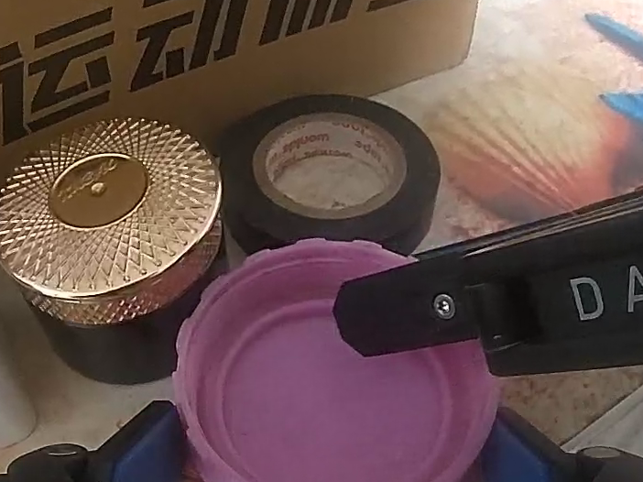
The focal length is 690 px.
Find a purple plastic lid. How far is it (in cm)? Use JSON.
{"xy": [331, 413], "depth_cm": 13.9}
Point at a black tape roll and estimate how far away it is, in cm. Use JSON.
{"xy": [331, 175], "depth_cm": 21.1}
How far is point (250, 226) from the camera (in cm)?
18.7
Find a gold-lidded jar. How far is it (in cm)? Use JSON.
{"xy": [112, 239], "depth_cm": 14.5}
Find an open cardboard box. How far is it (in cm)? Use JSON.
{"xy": [112, 1], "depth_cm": 15.8}
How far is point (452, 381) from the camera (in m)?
0.138
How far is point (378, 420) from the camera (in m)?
0.137
